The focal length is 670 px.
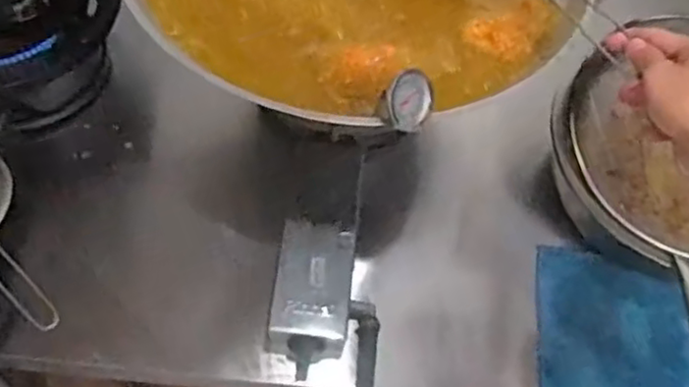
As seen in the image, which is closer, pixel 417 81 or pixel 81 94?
pixel 417 81

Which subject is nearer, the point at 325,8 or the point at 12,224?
the point at 325,8

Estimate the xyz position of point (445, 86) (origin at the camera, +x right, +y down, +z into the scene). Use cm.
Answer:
(9.8, -10.4, 64.9)

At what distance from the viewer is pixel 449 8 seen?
69.0 cm

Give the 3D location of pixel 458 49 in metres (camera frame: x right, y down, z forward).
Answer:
(0.114, -0.144, 0.667)

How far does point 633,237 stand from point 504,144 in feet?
1.263

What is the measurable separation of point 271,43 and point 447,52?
17.5 centimetres

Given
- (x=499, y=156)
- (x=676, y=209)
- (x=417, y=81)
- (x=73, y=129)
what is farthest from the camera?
(x=499, y=156)

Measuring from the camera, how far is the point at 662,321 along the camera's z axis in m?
0.790

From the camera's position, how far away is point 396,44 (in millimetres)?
666

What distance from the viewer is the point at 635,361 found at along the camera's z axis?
78.8cm

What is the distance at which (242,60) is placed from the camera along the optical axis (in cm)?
63.9

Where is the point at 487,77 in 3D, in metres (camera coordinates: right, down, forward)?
(0.140, -0.114, 0.654)

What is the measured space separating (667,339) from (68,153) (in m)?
0.772

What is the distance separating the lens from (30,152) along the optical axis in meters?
0.839

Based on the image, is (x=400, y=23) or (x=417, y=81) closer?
(x=417, y=81)

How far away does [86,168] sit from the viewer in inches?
33.98

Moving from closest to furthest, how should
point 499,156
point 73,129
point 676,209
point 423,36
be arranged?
point 423,36 → point 676,209 → point 73,129 → point 499,156

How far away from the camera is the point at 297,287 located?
725 mm

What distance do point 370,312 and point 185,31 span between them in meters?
0.357

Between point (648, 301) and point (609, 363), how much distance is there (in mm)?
90

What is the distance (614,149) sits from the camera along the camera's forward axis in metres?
0.825

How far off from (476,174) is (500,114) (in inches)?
4.32
